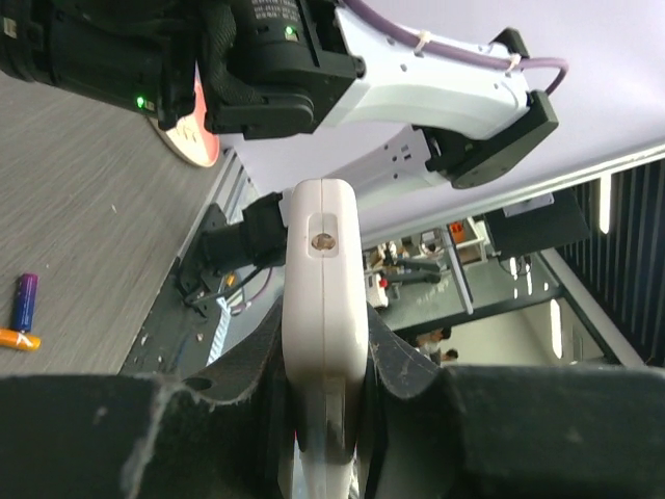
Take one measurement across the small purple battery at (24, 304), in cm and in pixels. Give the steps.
True span ≈ 4.1 cm
Edge pixels: (20, 330), (29, 274)
Span in the image = √((29 − 20)² + (330 − 274)²) = 57 px
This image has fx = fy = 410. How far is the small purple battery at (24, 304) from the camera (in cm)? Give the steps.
Depth = focal length × true span / span in the image = 410 × 4.1 / 57 = 29.5 cm
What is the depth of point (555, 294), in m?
4.480
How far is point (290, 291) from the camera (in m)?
0.085
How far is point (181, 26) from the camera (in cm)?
17.5
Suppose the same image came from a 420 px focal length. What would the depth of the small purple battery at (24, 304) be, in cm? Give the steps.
Depth = focal length × true span / span in the image = 420 × 4.1 / 57 = 30.2 cm
